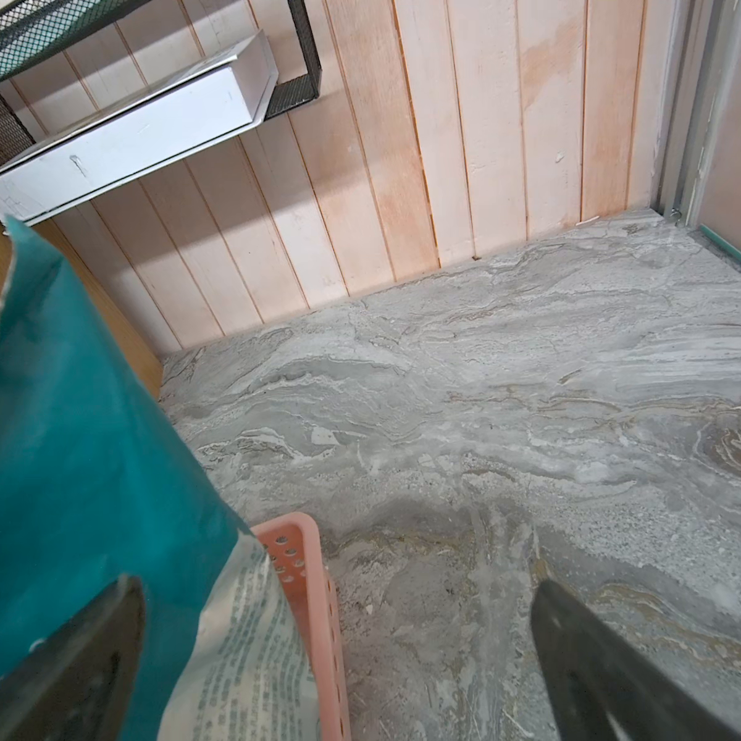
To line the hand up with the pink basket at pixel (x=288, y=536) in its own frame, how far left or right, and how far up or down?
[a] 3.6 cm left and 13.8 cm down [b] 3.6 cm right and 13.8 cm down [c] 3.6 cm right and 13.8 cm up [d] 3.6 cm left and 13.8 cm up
[a]
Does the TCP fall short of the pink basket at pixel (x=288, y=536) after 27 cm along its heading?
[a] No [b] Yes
[a]
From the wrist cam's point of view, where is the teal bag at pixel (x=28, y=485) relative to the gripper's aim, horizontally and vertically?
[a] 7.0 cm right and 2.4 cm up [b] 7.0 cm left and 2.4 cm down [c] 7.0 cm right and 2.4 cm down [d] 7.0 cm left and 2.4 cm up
[d]
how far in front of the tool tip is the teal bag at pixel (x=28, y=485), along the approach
0.9 cm
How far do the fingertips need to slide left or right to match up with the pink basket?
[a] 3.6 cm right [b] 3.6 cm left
[b]
